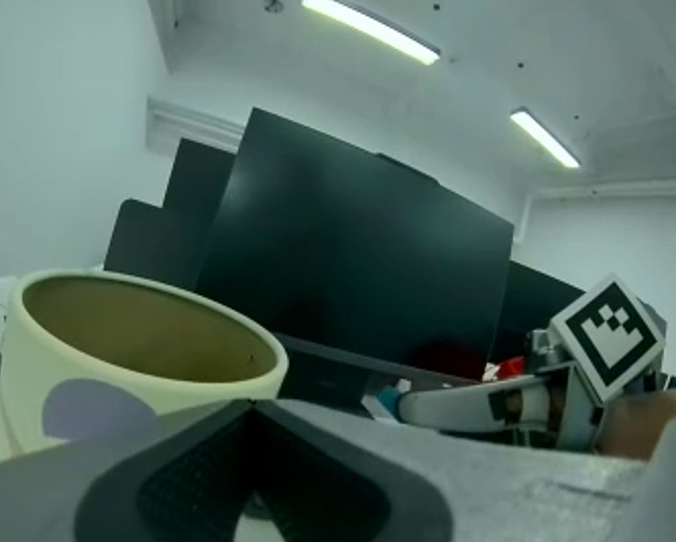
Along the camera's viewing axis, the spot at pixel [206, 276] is 37.4cm out.
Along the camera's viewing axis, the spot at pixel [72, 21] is 81.1cm out.
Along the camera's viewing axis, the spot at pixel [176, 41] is 246.3cm out.
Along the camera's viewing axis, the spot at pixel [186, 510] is 6.1cm out.
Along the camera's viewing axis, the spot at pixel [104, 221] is 205.6cm out.
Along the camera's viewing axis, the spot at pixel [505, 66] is 266.5cm out.
